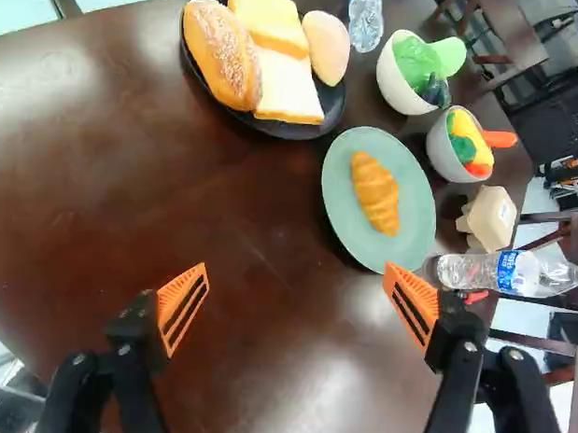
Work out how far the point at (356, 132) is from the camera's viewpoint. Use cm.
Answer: 38.2 centimetres
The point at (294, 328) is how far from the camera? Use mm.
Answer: 273 millimetres
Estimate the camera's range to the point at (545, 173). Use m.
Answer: 2.879 metres
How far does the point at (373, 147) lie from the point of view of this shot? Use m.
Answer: 0.404 metres
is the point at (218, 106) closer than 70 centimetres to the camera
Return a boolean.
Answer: true
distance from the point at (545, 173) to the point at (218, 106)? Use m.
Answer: 4.457 metres
